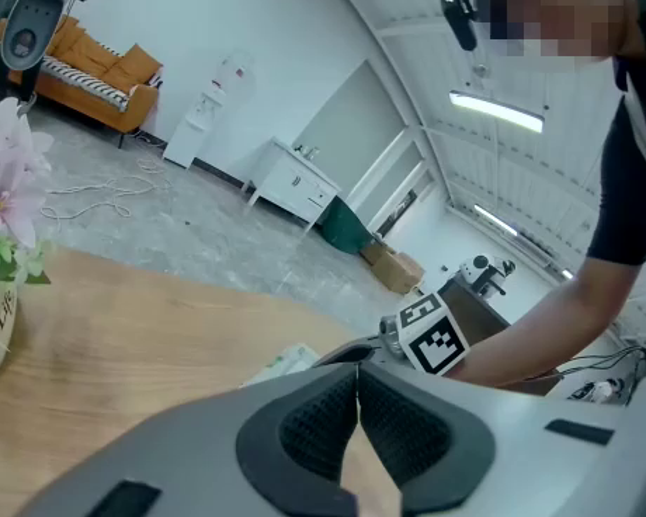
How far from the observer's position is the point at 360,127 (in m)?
3.00

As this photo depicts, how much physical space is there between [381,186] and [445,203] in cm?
188.1

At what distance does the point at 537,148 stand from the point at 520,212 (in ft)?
6.37

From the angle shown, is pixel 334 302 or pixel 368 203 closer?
pixel 334 302

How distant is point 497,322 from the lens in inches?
19.61

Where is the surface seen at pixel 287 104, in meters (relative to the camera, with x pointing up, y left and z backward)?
(1.872, 0.487, -2.295)

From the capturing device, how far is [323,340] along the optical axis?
17.99 inches

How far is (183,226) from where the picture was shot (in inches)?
49.35

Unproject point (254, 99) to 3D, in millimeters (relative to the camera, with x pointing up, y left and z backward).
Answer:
(1804, 828, -2092)

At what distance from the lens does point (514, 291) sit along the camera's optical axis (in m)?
3.38

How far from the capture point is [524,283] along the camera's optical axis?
3.27 m

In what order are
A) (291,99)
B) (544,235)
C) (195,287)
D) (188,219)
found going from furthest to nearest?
(544,235) > (291,99) > (188,219) > (195,287)

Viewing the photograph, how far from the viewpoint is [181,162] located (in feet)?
6.32

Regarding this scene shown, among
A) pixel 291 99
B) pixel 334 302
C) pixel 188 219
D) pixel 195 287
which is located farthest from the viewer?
pixel 291 99

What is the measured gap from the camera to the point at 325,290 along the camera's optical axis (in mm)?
1861

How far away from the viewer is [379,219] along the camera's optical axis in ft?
14.83

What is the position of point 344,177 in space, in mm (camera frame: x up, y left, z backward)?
(1382, -348, -3484)

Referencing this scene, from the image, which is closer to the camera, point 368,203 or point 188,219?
point 188,219

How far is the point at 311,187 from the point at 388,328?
261.8 cm

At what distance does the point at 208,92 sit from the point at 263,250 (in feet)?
5.39

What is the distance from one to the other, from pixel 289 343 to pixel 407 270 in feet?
11.29

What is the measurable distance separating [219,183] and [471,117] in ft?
11.63

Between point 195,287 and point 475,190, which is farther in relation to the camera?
point 475,190
